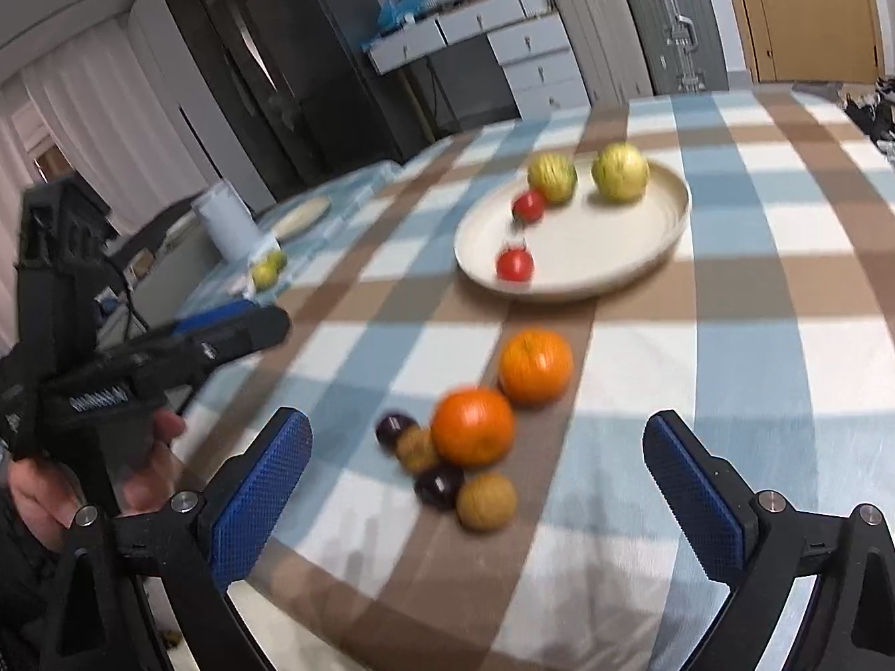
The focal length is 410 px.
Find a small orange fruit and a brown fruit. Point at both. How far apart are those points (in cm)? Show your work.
Small orange fruit: pixel (471, 426), depth: about 18.6 cm
Brown fruit: pixel (486, 504), depth: about 16.6 cm
Difference in the image plane: about 3.3 cm
Depth difference = 18.6 - 16.6 = 2.0 cm
Total distance = sqrt(difference in the image plane^2 + depth difference^2) = sqrt(3.3^2 + 2.0^2) = 3.9 cm
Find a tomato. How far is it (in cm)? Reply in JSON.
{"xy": [515, 261], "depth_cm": 29.2}
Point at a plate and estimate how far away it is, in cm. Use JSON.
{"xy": [589, 246], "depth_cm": 31.2}
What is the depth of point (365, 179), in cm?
108.5
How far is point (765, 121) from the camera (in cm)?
36.6
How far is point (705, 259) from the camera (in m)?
0.254
